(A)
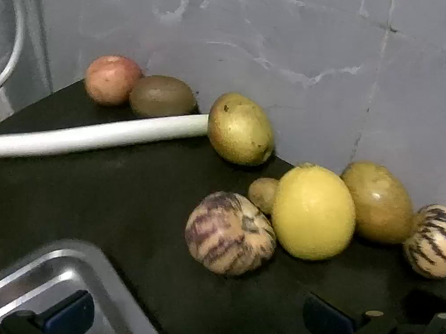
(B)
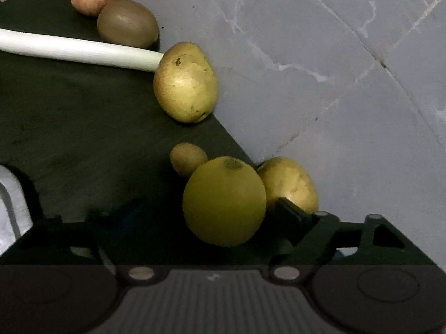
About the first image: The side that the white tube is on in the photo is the left.
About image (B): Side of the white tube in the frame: left.
